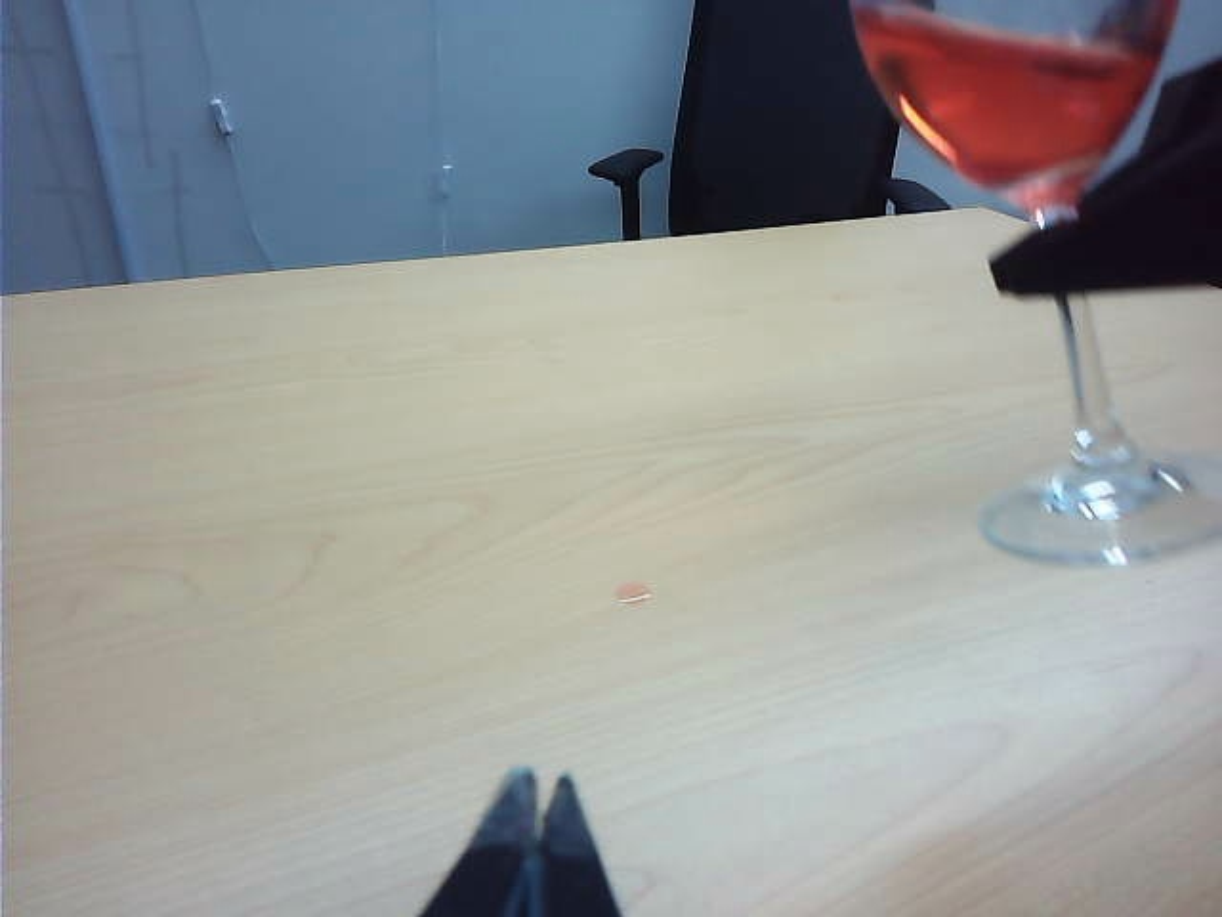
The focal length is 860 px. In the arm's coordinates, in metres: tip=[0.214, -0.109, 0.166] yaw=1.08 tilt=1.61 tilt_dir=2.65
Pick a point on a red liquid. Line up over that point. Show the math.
Red liquid: at (1024, 113)
Where the gripper would land: below the image
Error right in the image ≈ 0.104 m
Error up in the image ≈ 0.160 m
Image right, in the arm's axes = (cos(yaw), sin(yaw)) = (cos(1.08), sin(1.08)) = (0.471, 0.882)
Image up, in the arm's axes = (-sin(yaw), cos(yaw)) = (-0.882, 0.471)
Move = error right * image right + error up * image up = 0.104 * (0.471, 0.882) + 0.160 * (-0.882, 0.471) = (-0.092, 0.167) m
Target = tip + move = (0.214, -0.109) + (-0.092, 0.167) = (0.122, 0.058) m
Distance to move = sqrt((-0.092)^2 + 0.167^2) = 0.191 m
Already lined up (within 0.02 m)? 0.191 >= 0.02, so no
